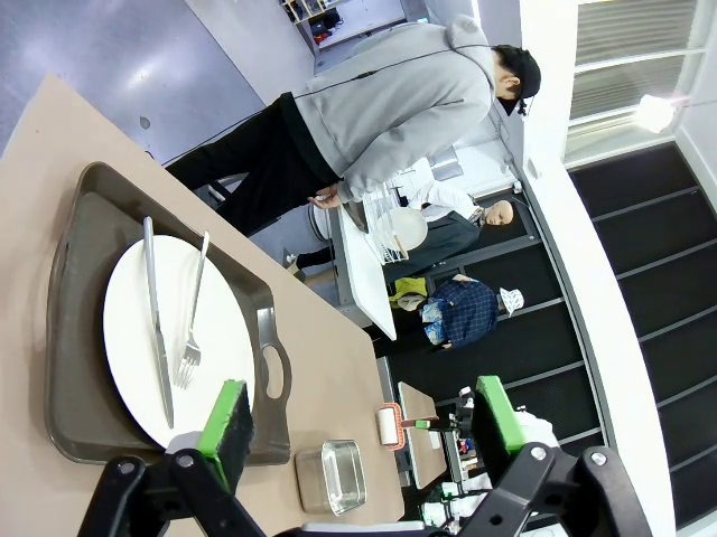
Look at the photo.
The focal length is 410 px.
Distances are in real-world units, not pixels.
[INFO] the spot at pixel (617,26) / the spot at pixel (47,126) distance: 3.8 metres
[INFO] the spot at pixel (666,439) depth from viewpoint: 2.7 metres
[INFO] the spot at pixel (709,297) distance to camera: 2.8 metres
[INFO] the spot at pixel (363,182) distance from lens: 1.1 metres
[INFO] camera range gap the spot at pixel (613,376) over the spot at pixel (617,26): 0.7 metres
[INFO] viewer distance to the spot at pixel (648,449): 2.8 metres
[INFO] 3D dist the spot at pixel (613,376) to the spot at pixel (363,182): 3.3 metres
